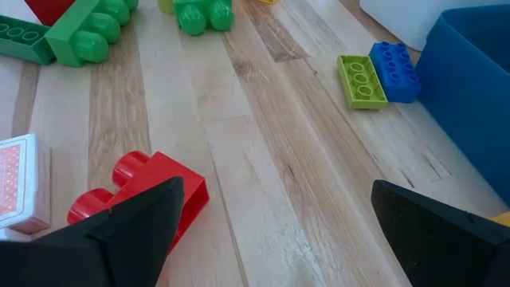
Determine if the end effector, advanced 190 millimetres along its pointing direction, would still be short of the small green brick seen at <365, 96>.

no

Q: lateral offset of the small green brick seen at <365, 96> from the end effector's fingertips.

right 3.5 inches

